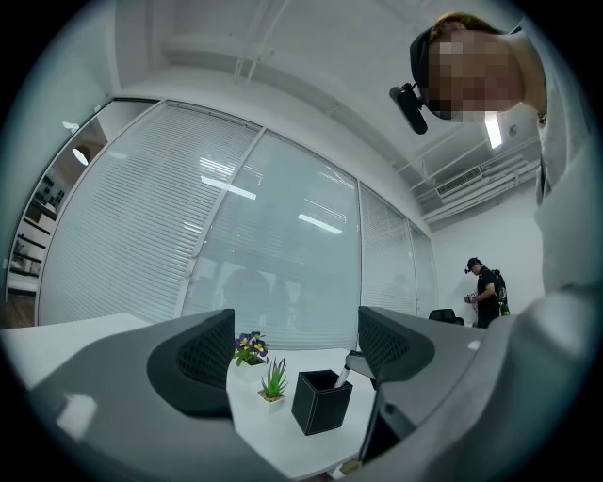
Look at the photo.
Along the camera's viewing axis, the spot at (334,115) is 1.69 m out.
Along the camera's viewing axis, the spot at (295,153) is 1.11 m out.
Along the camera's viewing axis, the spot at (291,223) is 0.89 m out.
